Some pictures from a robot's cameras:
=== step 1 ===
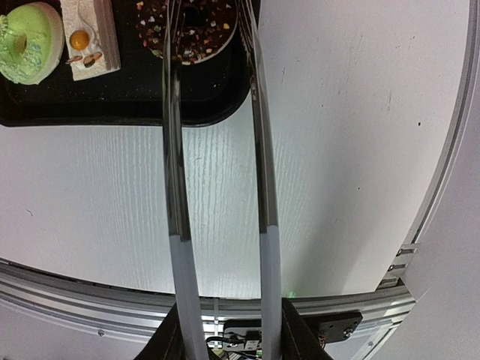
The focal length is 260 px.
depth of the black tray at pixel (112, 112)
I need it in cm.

Roughly 17.3 centimetres

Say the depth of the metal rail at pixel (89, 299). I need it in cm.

Roughly 27.8 centimetres

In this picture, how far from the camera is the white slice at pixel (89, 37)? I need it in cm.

Roughly 13.0 centimetres

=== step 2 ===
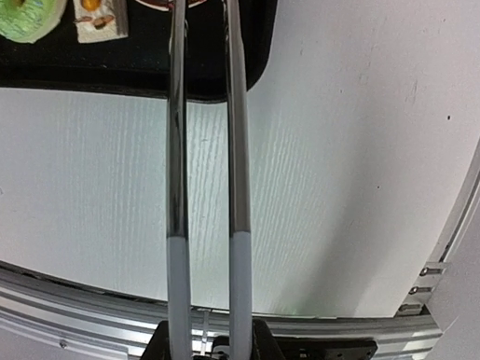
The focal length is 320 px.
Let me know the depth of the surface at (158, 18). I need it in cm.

Roughly 20.1 centimetres

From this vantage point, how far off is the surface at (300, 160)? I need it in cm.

Roughly 24.9 centimetres

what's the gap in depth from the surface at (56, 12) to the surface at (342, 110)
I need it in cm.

Roughly 5.8 centimetres

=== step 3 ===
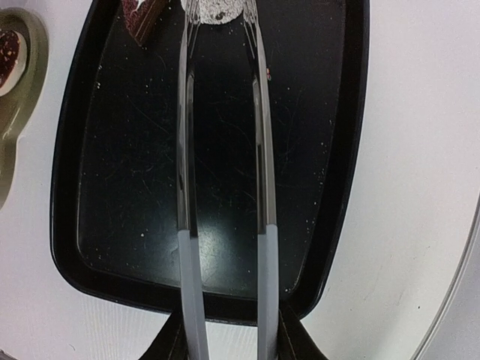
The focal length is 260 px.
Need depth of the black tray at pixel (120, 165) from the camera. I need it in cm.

Roughly 20.1 centimetres

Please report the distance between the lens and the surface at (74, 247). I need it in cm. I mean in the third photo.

Roughly 20.4 centimetres

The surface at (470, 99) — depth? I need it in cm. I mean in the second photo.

Roughly 23.1 centimetres

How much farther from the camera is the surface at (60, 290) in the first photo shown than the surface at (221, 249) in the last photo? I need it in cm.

6.2 centimetres

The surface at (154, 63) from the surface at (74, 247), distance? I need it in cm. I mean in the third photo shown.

Roughly 18.2 centimetres

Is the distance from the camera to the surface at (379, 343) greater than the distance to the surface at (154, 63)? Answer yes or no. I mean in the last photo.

Yes

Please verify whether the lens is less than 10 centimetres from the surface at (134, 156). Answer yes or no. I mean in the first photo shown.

No

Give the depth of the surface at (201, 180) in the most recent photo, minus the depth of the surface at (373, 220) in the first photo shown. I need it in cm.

-4.3 centimetres

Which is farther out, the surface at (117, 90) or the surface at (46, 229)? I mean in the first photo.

The surface at (46, 229)

